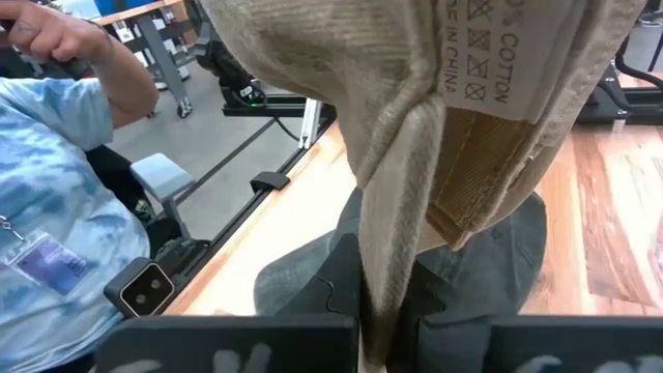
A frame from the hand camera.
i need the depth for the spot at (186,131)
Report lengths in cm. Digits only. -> 296
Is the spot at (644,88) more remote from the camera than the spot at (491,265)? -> Yes.
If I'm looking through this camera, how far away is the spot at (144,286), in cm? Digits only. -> 32
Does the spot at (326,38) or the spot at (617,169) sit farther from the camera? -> spot at (617,169)
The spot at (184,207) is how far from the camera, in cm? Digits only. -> 201
